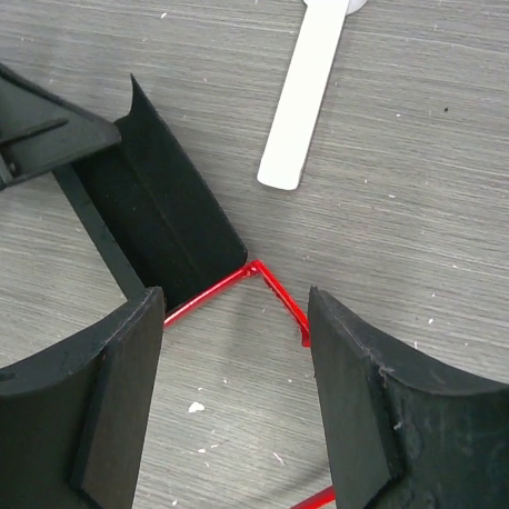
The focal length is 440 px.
If we only count the gripper's forward direction, how far is the white stand at pixel column 308, row 98 from the fingertips?
Answer: 8.0 inches
If we only count the gripper's forward direction, how far is the black case at pixel column 175, row 215 from the fingertips?
Answer: 5.7 inches
If we only count the gripper's forward direction, how far is the sunglasses at pixel column 225, row 281 from the fingertips?
Answer: 3.9 inches
